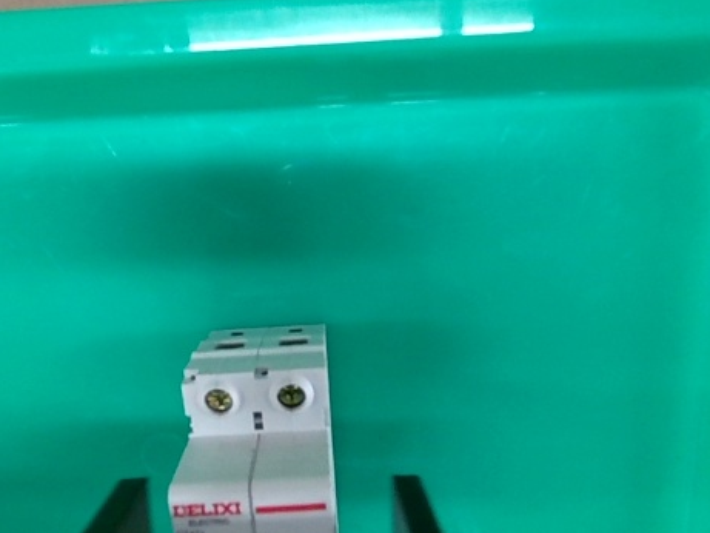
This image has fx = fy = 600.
- How far away from the viewer does the surface at x=659, y=335 sit?
- 19.2 centimeters
- How far does the circuit breaker lie from the point of view of this shot?
- 12.4 centimeters
